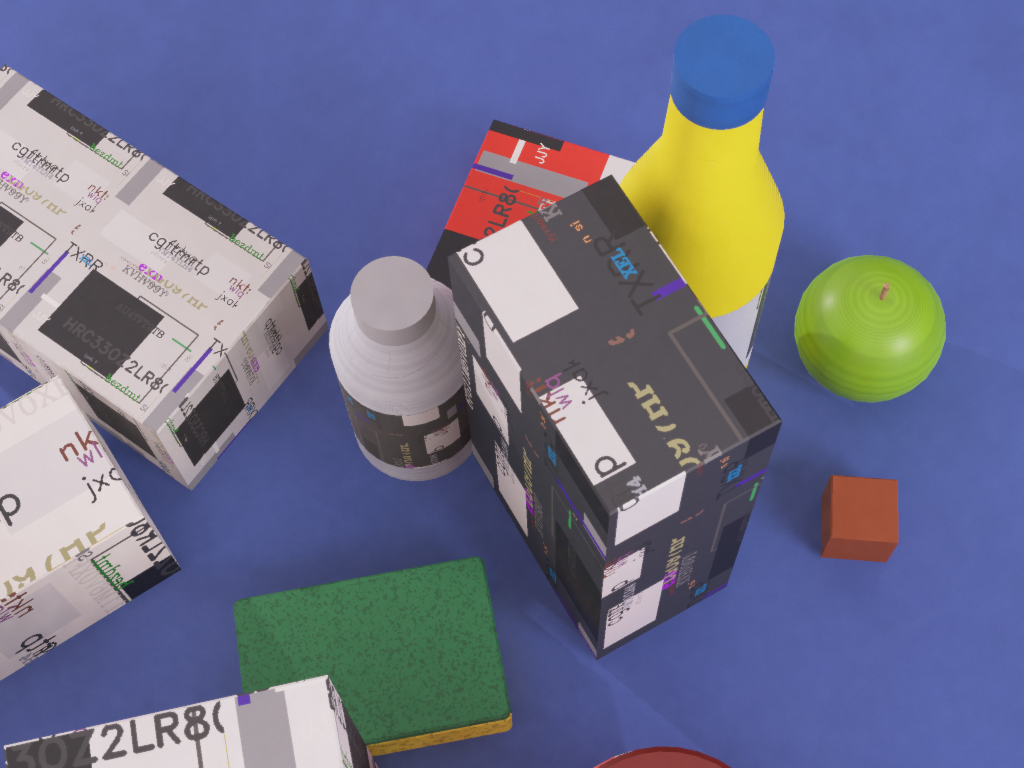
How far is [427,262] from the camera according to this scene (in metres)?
0.71

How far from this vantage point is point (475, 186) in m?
0.69

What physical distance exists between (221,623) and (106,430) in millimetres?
101

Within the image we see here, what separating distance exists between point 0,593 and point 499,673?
187mm

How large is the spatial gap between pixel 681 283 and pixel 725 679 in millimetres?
197

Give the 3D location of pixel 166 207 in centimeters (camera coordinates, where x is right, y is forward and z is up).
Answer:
(-14.1, 64.8, 7.2)

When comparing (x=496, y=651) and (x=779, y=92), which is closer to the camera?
(x=496, y=651)

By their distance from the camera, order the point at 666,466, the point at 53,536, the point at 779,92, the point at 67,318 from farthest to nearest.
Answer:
the point at 779,92 > the point at 67,318 > the point at 53,536 > the point at 666,466

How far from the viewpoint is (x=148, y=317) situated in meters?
0.63

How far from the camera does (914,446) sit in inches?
26.23

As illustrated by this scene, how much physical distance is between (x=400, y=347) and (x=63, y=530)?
14.4 centimetres

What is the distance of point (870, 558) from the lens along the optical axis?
0.64 m

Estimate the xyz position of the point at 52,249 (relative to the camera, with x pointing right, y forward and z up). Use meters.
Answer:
(-0.186, 0.642, 0.054)

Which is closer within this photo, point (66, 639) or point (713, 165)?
point (713, 165)

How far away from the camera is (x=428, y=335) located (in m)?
0.58

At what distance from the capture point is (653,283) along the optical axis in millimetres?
503

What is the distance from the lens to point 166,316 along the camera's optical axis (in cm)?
62.8
